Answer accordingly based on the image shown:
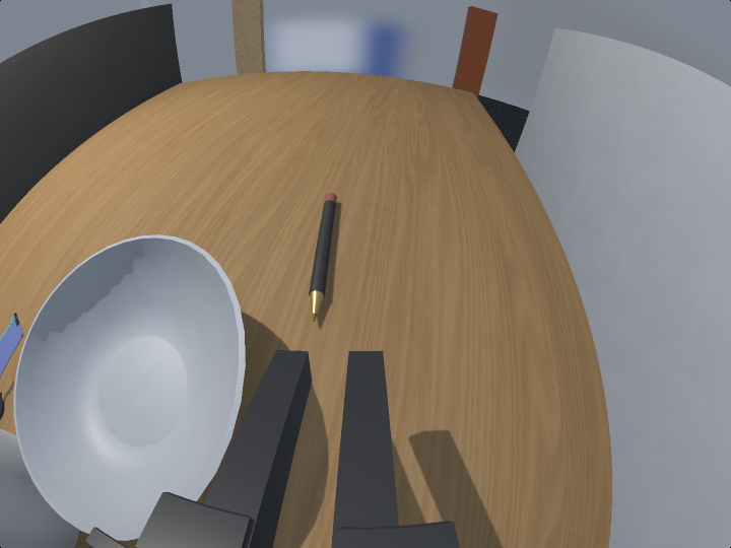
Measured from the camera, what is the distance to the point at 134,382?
13.0cm

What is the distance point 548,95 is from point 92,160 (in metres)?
1.056

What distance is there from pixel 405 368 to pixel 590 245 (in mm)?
465

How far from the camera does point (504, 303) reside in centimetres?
19.6

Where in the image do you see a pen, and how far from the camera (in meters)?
(322, 255), 0.199 meters

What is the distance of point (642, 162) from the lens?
0.855 ft

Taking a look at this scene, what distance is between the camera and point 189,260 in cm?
15.1

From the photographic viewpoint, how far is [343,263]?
21.0cm

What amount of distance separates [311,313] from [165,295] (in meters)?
0.103

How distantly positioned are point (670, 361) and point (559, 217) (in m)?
0.400

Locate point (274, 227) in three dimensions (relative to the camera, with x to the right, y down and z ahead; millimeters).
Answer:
(-77, -39, 229)

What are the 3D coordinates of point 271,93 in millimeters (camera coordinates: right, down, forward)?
(-200, -384, 498)

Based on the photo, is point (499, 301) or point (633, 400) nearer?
point (499, 301)

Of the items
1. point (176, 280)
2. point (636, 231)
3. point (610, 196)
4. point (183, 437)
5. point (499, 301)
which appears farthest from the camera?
point (610, 196)

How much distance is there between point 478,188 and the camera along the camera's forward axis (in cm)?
29.7

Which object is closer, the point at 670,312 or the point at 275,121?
the point at 670,312

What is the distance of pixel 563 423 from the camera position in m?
0.137

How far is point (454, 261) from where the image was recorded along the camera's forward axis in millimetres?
220

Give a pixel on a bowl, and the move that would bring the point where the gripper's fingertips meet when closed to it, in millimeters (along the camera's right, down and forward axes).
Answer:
(130, 383), offset (-136, 33, 17)
